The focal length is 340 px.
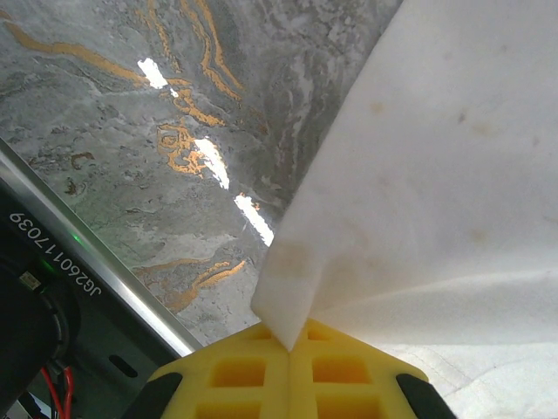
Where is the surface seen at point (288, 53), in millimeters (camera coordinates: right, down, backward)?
(1, -46, -99)

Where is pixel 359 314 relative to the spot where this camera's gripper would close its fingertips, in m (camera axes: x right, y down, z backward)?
(0.028, 0.005, -0.036)

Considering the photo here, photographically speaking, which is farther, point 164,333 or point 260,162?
point 164,333

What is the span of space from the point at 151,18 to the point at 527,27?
0.345 feet

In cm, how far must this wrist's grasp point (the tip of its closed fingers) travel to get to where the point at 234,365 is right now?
2.5

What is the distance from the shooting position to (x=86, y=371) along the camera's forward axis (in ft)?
0.522

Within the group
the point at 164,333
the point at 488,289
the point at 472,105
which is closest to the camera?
the point at 472,105

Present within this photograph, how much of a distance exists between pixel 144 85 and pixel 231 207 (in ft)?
0.158

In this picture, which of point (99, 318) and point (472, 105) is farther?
point (99, 318)

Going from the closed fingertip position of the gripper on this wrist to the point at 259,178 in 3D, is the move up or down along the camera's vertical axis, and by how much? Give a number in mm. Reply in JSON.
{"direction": "up", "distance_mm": 46}

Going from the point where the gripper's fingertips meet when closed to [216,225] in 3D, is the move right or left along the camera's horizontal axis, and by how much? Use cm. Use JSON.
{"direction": "left", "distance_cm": 2.6}

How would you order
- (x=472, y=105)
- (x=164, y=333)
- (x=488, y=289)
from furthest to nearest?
(x=164, y=333) → (x=488, y=289) → (x=472, y=105)

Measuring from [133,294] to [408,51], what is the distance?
0.136m

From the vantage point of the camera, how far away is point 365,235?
120mm

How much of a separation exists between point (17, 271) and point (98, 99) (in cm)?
7.0

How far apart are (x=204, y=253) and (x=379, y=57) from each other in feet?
0.298

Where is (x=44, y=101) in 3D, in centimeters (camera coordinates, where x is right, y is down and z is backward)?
(-7.7, -3.5, -10.9)

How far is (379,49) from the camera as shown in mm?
97

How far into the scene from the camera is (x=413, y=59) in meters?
0.098

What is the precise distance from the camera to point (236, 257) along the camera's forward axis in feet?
0.434

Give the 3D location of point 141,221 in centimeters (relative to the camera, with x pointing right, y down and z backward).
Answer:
(-5.3, 0.4, -12.7)

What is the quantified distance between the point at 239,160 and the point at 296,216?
0.092 feet

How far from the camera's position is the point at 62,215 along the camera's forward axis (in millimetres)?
128

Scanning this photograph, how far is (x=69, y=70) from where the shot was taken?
104 millimetres

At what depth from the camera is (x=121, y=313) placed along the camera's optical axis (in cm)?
14.8

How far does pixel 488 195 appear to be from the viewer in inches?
4.45

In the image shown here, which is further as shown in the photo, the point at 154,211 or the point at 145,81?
the point at 154,211
